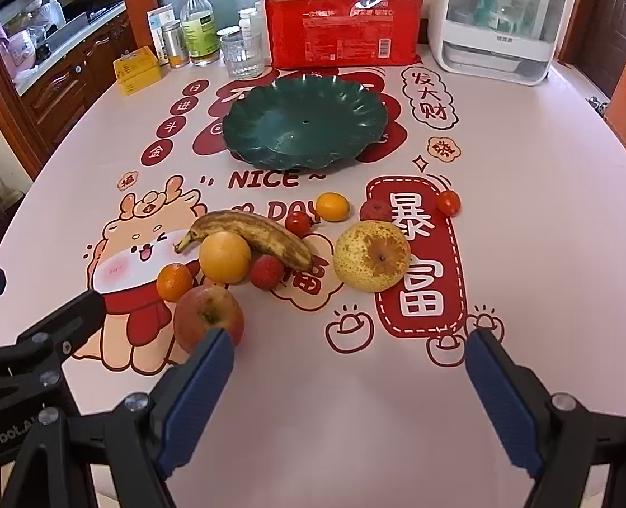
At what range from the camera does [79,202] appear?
0.450m

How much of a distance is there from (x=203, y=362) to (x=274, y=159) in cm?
37.0

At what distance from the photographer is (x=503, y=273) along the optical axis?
12.96 inches

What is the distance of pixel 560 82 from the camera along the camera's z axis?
566mm

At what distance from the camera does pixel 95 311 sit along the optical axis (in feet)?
0.432

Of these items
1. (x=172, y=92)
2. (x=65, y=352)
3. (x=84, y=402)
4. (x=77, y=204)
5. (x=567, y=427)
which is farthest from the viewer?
(x=172, y=92)

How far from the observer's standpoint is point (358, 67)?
0.594 meters

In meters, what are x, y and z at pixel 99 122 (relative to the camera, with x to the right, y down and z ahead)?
(-0.462, -0.268, 0.584)

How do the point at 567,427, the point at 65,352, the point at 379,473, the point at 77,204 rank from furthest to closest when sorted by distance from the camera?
the point at 77,204 → the point at 379,473 → the point at 65,352 → the point at 567,427

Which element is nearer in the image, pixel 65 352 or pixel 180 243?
pixel 65 352

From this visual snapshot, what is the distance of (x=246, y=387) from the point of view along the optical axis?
29.1 cm

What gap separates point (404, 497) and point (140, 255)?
37.9 cm

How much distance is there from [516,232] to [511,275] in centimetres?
6.4

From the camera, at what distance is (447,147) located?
44.4 cm

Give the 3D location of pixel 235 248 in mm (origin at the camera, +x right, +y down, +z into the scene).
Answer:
(-75, -4, 325)

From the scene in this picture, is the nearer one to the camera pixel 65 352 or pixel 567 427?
pixel 567 427

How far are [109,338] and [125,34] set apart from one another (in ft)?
6.720

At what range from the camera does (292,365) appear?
11.79 inches

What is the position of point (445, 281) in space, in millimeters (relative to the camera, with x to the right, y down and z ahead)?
(135, 29, 331)

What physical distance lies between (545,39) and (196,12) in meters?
0.722

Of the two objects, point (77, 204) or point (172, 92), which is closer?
point (77, 204)

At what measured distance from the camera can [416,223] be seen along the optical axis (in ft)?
1.229

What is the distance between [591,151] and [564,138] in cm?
5.7
